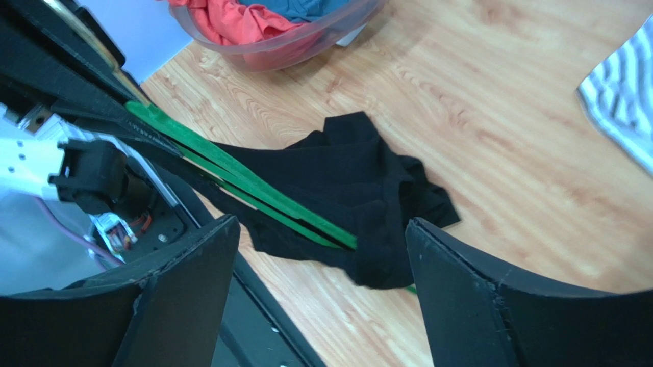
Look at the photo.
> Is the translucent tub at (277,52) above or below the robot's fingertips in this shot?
Above.
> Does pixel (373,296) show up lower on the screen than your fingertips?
Yes.
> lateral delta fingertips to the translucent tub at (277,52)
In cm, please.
Left 6.3cm.
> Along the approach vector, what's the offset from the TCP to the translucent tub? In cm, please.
35.6cm.
